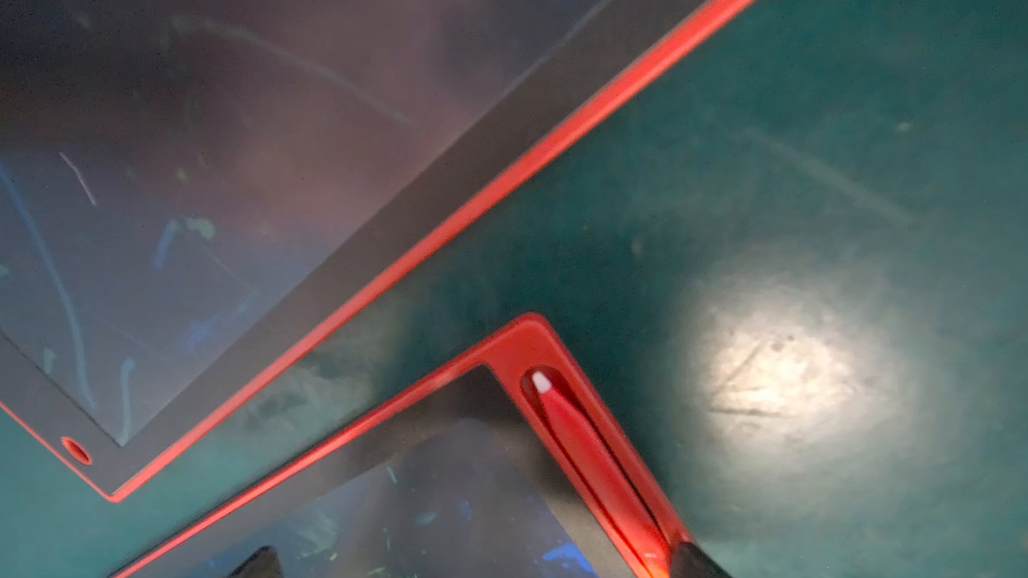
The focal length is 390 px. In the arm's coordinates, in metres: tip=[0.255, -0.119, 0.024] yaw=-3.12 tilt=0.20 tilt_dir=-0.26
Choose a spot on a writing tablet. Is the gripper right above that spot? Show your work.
Writing tablet: at (441, 532)
Where the gripper would land: (482, 518)
Offset right in the picture ≈ -0.012 m
Offset up in the picture ≈ -0.008 m
Picture right, in the arm's axes = (cos(yaw), sin(yaw)) = (cos(-3.12), sin(-3.12)) = (-1.000, -0.022)
Picture up, in the arm's axes = (-sin(yaw), cos(yaw)) = (0.022, -1.000)
Move = offset right * picture right + offset up * picture up = -0.012 * (-1.000, -0.022) + (-0.008) * (0.022, -1.000) = (0.012, 0.008) m
New position = tip + move = (0.255, -0.119) + (0.012, 0.008) = (0.267, -0.111) m
Length of the move = sqrt(0.012^2 + 0.008^2) = 0.014 m
Lined up (within 0.02 m)? 0.014 < 0.02, so yes
